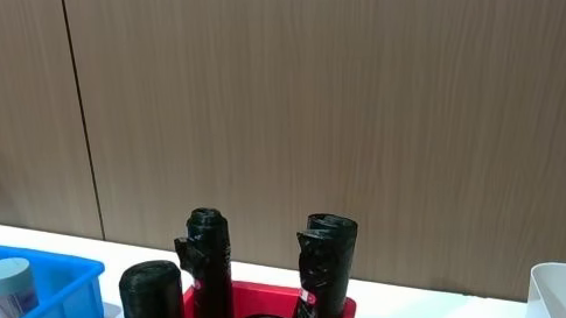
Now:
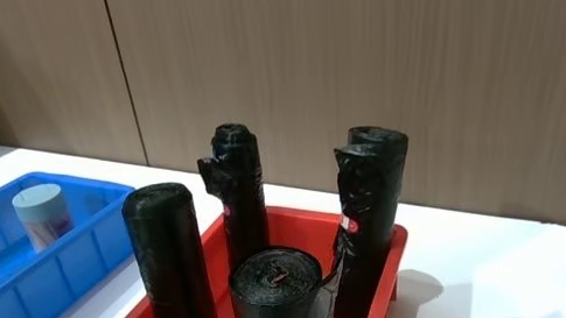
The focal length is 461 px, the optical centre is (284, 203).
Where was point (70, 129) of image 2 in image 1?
[25, 203]
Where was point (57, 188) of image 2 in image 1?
[25, 262]
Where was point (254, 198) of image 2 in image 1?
[223, 274]
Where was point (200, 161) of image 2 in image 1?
[176, 240]
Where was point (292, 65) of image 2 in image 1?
[250, 155]
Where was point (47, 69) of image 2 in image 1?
[9, 145]
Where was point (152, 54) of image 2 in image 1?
[119, 138]
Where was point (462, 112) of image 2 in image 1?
[396, 201]
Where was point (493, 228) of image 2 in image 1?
[424, 301]
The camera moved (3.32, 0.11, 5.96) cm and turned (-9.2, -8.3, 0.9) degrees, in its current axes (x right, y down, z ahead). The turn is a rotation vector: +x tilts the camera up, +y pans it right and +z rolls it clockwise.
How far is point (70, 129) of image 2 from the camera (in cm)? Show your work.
Match in image 1: (25, 203)
Lens distortion: small
With the camera's turn undone = (25, 203) rotated by (9.2, 8.3, -0.9) degrees = (104, 134)
Shift in x = 104 - 70 = 34 px
Pixels from centre = 104 - 284 = -180 px
Depth = (focal length * move right - pixels from centre * move ahead) / shift = (461 * 3.32 - (-180) * 5.96) / 34 = (1530.52 - (-1072.8)) / 34 = 2603.32 / 34 = 76.6 cm
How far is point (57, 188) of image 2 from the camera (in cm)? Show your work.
Match in image 1: (25, 262)
Lens distortion: small
With the camera's turn undone = (25, 262) rotated by (9.2, 8.3, -0.9) degrees = (109, 189)
Shift in x = 109 - 57 = 52 px
Pixels from centre = 109 - 284 = -175 px
Depth = (focal length * move right - pixels from centre * move ahead) / shift = (461 * 3.32 - (-175) * 5.96) / 52 = (1530.52 - (-1043)) / 52 = 2573.52 / 52 = 49.5 cm
